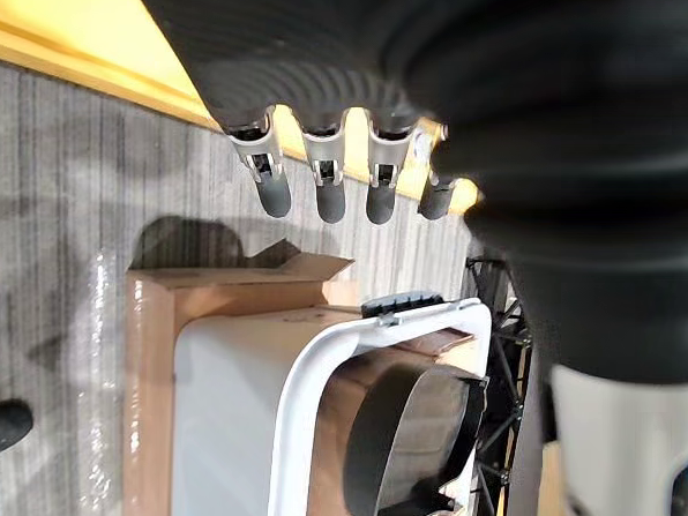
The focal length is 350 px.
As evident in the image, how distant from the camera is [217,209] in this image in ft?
2.091

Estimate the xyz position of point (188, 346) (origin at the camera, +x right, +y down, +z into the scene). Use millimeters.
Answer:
(-205, 119, 468)

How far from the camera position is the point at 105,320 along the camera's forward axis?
0.531m

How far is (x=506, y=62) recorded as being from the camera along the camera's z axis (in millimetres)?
47

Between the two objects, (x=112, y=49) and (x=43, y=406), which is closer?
(x=112, y=49)

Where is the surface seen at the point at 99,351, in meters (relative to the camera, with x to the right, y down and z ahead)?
(-0.365, 0.141, 0.530)

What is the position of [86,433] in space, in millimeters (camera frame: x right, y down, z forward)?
(-390, 266, 529)

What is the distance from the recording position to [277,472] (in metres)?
0.285

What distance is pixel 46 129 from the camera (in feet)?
1.533

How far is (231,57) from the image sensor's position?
7.3 cm

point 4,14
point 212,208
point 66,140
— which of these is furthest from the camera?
point 212,208

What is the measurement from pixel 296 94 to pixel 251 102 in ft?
0.042

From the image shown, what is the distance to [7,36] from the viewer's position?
0.294 meters

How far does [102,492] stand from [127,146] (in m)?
0.543

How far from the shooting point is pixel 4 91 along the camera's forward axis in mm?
434

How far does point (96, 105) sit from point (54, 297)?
0.880ft

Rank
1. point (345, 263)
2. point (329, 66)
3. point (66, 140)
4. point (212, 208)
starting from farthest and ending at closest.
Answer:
point (345, 263) > point (212, 208) > point (66, 140) > point (329, 66)

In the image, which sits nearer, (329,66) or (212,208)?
(329,66)

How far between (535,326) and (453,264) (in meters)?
1.388

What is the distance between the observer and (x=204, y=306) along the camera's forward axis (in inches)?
20.35

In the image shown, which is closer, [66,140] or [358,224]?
[66,140]

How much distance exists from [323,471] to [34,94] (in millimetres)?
560

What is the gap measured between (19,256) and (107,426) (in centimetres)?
28.4
